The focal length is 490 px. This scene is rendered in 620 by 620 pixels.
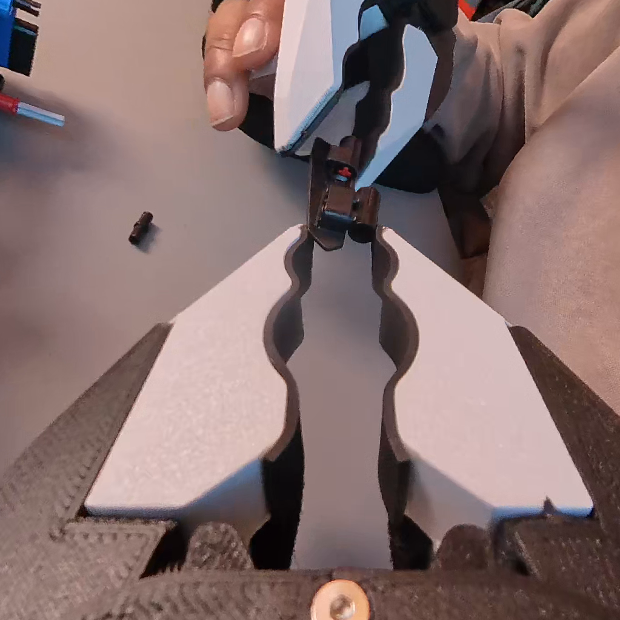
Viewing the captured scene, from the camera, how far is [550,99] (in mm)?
351

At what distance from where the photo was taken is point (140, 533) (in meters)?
0.07

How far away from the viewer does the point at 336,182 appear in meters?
0.14

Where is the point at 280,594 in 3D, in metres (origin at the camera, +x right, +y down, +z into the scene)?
(-0.003, 0.030, 0.054)

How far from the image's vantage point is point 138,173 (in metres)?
0.22

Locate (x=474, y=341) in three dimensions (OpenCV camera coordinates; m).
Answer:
(0.031, 0.005, 0.090)

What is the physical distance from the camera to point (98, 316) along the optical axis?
180 millimetres

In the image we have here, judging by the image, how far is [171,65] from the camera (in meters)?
0.28

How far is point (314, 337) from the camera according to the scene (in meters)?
0.23

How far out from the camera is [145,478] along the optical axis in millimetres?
71

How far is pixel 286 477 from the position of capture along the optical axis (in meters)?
0.08
